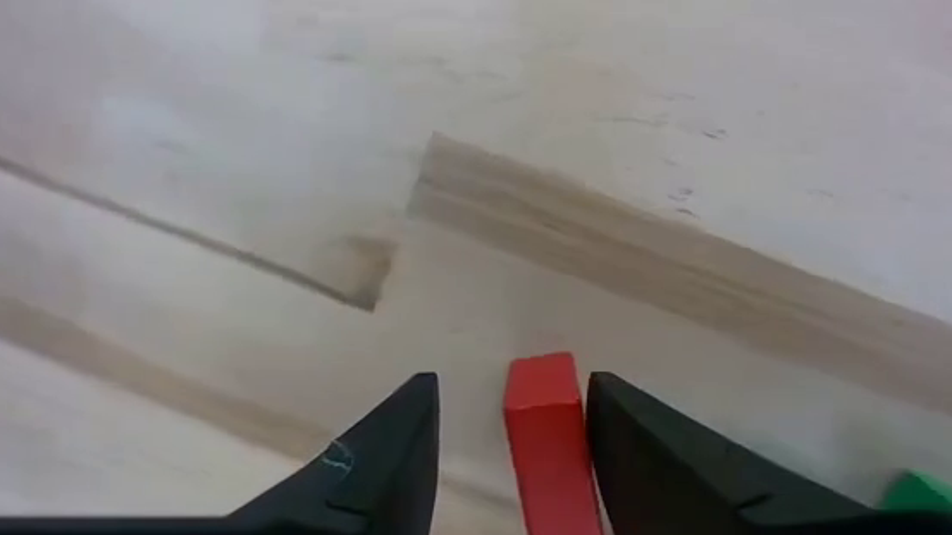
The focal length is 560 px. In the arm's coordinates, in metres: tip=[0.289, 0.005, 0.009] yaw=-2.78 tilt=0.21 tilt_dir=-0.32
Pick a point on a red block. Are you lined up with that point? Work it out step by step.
Red block: pixel (546, 427)
Where the gripper would land: (526, 400)
Offset right in the image ~ 0.004 m
Offset up in the image ~ -0.004 m
Image right, in the arm's axes = (cos(yaw), sin(yaw)) = (cos(-2.78), sin(-2.78)) = (-0.935, -0.354)
Image up, in the arm's axes = (-sin(yaw), cos(yaw)) = (0.354, -0.935)
Move = offset right * image right + offset up * image up = 0.004 * (-0.935, -0.354) + (-0.004) * (0.354, -0.935) = (-0.005, 0.002) m
New position = tip + move = (0.289, 0.005) + (-0.005, 0.002) = (0.284, 0.007) m
Length of the move = sqrt((-0.005)**2 + 0.002**2) = 0.005 m
Lined up (within 0.02 m)? 0.005 < 0.02, so yes
